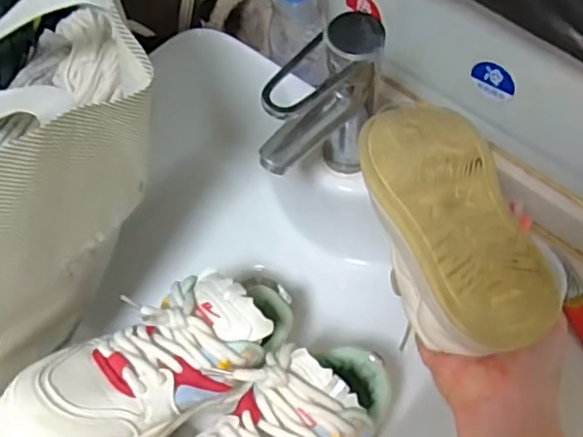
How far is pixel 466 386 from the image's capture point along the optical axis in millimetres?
386

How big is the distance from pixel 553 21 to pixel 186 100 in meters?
0.40

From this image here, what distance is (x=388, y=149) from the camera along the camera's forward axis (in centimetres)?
45.3

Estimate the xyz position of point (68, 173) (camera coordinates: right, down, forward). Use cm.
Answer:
(-13.4, -2.7, 37.9)

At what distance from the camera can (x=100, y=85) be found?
19.41 inches

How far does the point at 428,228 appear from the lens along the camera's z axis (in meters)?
0.40

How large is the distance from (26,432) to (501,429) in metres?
0.30

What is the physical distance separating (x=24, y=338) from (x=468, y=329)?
307mm

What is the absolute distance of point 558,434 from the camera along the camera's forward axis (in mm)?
363

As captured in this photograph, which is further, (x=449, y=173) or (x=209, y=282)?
(x=209, y=282)

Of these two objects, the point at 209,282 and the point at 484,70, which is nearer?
the point at 209,282

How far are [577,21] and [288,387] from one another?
0.36 meters

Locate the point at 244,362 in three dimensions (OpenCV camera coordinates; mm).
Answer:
(-35, 108, 462)

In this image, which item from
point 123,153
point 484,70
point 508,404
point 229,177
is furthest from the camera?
point 229,177

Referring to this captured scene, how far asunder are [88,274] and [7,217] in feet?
0.38

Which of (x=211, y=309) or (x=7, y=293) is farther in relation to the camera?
(x=211, y=309)

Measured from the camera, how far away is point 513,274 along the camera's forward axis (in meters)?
0.37

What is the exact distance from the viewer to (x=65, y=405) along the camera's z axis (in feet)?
1.35

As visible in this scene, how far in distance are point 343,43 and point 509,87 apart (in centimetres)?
23.1

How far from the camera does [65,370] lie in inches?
17.06

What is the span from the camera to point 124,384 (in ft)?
1.42

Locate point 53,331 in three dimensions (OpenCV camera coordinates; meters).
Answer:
(-0.179, 0.085, 0.473)

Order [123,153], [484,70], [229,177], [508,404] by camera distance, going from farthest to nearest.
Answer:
[229,177] > [484,70] > [123,153] > [508,404]
